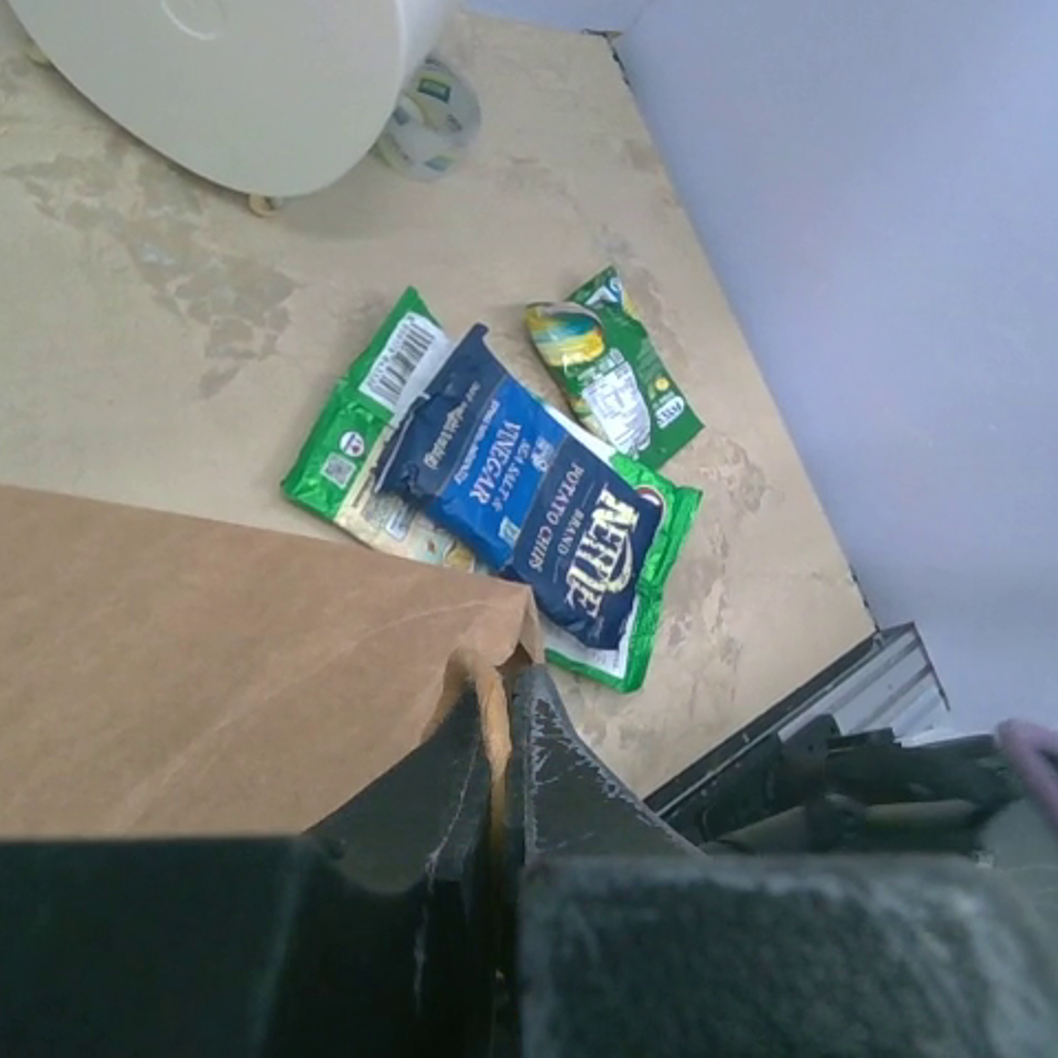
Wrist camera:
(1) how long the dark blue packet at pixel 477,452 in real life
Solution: Looks like 21 centimeters.
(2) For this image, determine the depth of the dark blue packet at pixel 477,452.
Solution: About 58 centimeters.
